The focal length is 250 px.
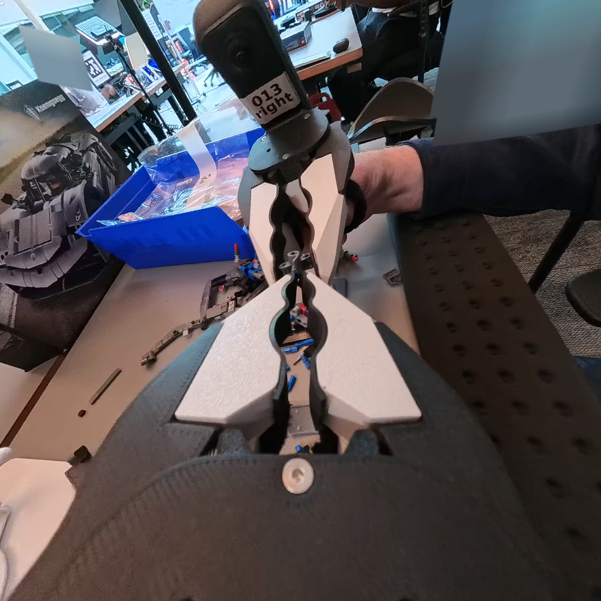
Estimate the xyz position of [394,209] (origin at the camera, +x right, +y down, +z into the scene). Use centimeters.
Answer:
(10.8, -10.4, 28.8)

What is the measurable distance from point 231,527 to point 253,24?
0.225 m

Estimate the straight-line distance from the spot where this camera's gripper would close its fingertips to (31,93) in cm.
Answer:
57.4

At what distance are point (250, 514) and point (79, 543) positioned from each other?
3.0cm

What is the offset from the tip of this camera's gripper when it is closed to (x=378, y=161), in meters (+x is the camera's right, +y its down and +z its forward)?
(0.078, -0.124, 0.102)

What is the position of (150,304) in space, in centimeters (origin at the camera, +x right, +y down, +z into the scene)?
(-23.9, 0.6, 40.2)

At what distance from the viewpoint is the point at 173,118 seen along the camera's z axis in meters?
3.188

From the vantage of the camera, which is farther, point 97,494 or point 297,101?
point 297,101

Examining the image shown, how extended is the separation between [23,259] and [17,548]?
343 mm

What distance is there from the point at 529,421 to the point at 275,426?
0.185 meters

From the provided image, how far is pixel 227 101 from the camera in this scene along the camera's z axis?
1.307ft

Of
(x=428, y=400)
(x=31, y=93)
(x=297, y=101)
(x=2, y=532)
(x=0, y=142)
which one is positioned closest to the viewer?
(x=428, y=400)

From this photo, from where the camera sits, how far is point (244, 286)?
1.101ft

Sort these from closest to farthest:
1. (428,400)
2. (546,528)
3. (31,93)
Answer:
(428,400) → (546,528) → (31,93)

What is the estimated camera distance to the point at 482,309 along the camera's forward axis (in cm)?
21.6

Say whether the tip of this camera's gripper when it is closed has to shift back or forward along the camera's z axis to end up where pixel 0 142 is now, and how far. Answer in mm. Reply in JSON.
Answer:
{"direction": "forward", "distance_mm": 200}

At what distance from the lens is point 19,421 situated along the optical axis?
0.340 m

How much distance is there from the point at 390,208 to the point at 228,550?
1.009 ft

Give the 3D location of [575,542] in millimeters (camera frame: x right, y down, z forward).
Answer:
(143, 126, 131)

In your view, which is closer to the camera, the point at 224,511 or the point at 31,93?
the point at 224,511

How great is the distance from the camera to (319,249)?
15.4cm

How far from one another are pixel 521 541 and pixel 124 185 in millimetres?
618

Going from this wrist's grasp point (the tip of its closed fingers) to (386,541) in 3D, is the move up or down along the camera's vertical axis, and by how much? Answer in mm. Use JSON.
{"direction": "down", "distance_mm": 55}

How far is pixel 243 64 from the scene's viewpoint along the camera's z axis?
166 mm

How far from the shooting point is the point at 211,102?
382.6 cm

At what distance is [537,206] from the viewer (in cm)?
28.1

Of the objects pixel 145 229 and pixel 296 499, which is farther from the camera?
pixel 145 229
